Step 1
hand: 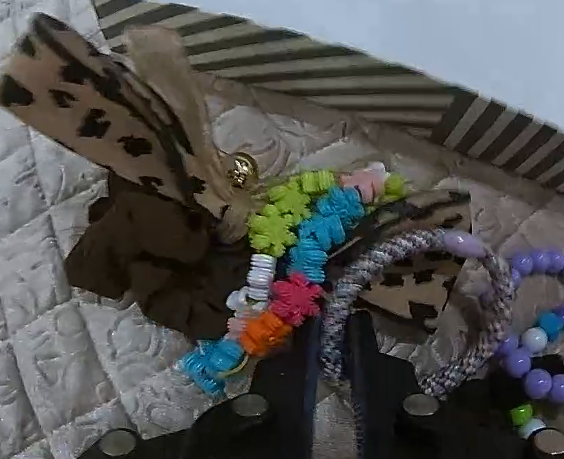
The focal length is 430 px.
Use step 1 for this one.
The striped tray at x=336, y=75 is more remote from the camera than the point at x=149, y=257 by 1.1 in.
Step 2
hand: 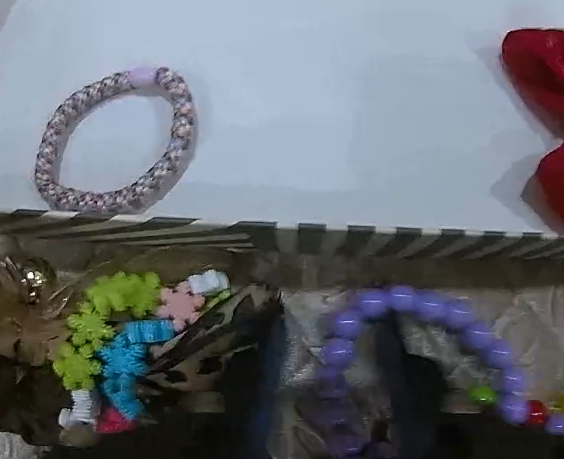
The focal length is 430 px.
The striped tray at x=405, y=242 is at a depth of 4.0 in.
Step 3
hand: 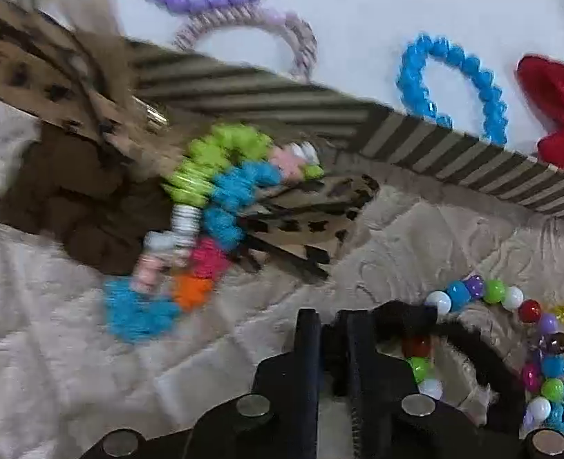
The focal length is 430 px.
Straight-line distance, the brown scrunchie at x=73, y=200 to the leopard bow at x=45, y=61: 1.6 in.
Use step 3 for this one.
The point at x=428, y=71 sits 7.3 in from the camera.
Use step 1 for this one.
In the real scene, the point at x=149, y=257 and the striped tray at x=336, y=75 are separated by 3.4 in, point to point.
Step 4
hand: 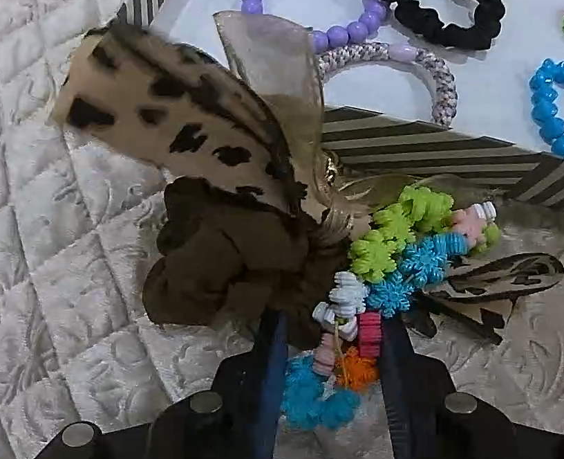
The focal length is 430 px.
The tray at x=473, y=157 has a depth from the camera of 4.6 in.
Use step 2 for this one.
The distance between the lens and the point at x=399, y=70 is 5.5 in.
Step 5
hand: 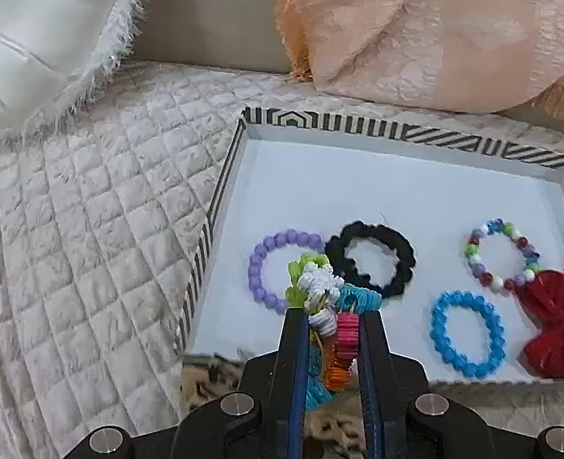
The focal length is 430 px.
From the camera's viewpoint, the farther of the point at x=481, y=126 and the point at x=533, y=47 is the point at x=481, y=126.
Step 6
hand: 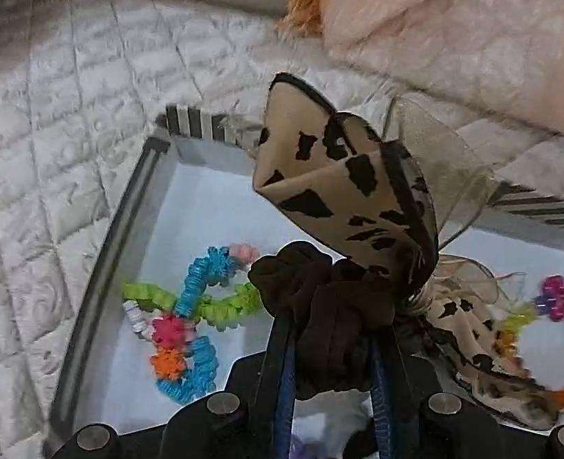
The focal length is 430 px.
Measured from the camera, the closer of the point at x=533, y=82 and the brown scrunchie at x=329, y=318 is the brown scrunchie at x=329, y=318.
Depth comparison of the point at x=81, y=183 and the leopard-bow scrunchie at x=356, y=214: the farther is the point at x=81, y=183.
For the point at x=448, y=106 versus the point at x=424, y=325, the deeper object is the point at x=448, y=106.
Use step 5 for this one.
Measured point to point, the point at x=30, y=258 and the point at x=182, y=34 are 13.0 in apart.
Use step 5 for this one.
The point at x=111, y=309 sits 11.7 in from the camera.
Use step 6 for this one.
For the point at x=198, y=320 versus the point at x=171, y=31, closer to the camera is the point at x=198, y=320.
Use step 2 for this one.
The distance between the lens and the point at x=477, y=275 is 4.7 in.
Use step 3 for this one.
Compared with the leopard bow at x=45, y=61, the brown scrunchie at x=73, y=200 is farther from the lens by 1.0 in.
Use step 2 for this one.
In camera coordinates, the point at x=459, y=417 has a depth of 2.8 in.
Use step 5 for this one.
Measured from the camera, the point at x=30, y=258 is 12.6 in away.
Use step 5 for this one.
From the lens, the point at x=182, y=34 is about 19.3 in away.
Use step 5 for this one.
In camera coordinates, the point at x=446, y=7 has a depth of 14.4 in.
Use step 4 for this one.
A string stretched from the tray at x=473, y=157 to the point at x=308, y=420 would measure 3.5 in.
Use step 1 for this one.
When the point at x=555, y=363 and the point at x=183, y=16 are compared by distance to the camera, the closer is the point at x=555, y=363.
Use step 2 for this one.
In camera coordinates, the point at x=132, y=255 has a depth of 4.7 in.
